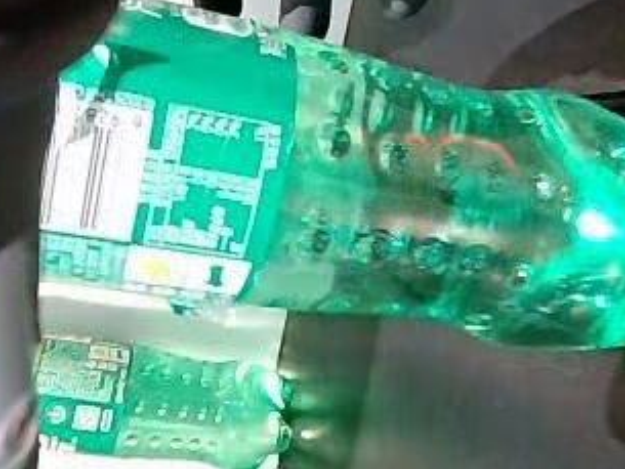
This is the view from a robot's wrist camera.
Input: Can you tell if the point at (298, 398) is closer to the camera than the point at (529, 459)? Answer in JSON.
Output: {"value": false}
Input: camera-to-point at (257, 461) minus camera-to-point at (35, 230)? Report lengths in centimeters. Answer in JSON.
Output: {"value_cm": 32.1}
Input: checking depth order, the point at (62, 437) or the point at (251, 214) nearer the camera? Answer in JSON.
Output: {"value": "point at (251, 214)"}
Input: depth from camera for the point at (109, 396)
Report lengths in centimeters. Answer in JSON.
Output: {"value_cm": 34.8}
